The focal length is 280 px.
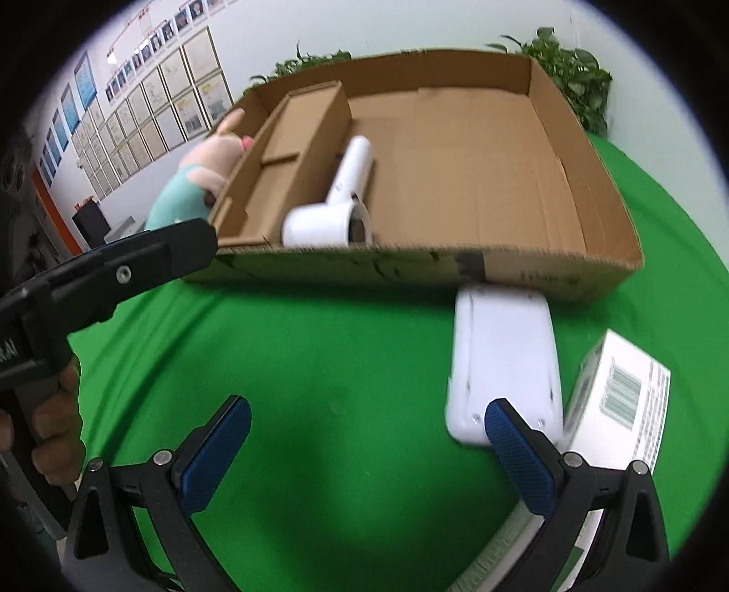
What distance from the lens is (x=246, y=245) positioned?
0.180 metres

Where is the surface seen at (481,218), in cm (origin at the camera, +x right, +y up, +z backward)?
(9.3, 7.6, -20.5)

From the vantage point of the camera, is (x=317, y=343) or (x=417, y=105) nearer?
(x=317, y=343)

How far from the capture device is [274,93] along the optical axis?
31.4 centimetres

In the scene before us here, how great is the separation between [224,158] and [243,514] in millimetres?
299

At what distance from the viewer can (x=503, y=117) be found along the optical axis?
238mm

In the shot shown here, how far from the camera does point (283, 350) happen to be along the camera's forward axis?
0.188 m

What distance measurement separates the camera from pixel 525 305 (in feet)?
0.487

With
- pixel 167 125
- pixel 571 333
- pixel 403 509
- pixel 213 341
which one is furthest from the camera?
pixel 167 125

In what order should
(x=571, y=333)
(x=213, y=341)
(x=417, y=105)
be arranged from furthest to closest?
(x=417, y=105) → (x=213, y=341) → (x=571, y=333)

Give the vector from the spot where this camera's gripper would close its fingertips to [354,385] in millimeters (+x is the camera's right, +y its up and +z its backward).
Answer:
(-9, -7, -36)

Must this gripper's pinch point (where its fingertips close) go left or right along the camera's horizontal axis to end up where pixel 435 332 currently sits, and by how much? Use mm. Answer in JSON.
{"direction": "right", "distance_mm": 42}

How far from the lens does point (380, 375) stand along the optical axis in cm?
16.5

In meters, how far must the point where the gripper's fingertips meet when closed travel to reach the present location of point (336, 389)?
0.043

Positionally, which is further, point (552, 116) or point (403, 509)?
point (552, 116)

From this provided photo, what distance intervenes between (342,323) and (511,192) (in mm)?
183

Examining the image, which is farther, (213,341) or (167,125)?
(167,125)

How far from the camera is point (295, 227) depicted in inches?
7.23

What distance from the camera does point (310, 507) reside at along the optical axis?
0.125 meters

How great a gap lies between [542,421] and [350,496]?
0.106 metres

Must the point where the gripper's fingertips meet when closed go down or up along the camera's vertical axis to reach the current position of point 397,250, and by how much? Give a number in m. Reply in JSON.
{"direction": "up", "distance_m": 0.069}

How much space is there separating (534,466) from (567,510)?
0.022 m

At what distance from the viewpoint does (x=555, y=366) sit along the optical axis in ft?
0.412

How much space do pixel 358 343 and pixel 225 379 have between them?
0.340 ft

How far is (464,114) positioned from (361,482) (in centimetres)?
36.3

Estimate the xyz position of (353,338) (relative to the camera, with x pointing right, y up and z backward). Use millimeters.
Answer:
(-9, -17, -183)

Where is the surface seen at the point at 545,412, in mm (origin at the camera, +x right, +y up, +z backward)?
(87, -49, -110)
